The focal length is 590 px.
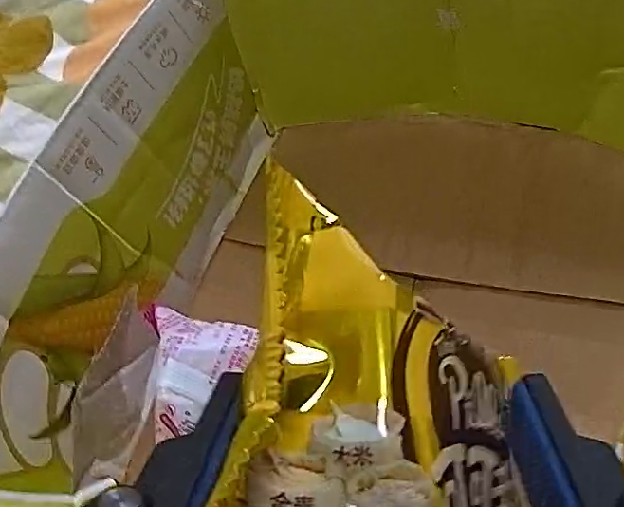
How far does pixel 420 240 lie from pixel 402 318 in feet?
0.520

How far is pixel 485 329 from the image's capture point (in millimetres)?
234

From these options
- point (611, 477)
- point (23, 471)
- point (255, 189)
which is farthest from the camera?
point (255, 189)

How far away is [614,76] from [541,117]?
1.84 inches

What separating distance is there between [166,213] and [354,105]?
11.8 cm

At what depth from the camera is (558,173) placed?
0.252 metres

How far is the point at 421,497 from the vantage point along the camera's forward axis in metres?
0.098

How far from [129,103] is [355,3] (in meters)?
0.122

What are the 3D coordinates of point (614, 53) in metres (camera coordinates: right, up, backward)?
(0.137, 0.092, -0.231)

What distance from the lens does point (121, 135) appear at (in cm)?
25.8

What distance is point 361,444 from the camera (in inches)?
3.94

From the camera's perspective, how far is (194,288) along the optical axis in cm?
30.8

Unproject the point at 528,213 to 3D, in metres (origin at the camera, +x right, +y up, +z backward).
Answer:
(0.098, 0.018, -0.251)

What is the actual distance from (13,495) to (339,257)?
7.36 inches

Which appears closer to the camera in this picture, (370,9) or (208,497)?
(208,497)

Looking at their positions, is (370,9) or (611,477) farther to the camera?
(370,9)

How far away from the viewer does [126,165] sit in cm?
26.3

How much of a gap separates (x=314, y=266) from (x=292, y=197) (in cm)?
1.6

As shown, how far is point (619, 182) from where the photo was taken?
0.783 feet

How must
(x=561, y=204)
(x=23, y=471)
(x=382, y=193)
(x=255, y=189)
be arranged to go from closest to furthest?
(x=23, y=471), (x=561, y=204), (x=382, y=193), (x=255, y=189)

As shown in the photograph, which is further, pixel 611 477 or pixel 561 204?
pixel 561 204

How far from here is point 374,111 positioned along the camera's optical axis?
1.031 ft

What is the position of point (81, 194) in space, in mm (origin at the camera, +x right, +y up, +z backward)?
(-102, 25, -243)
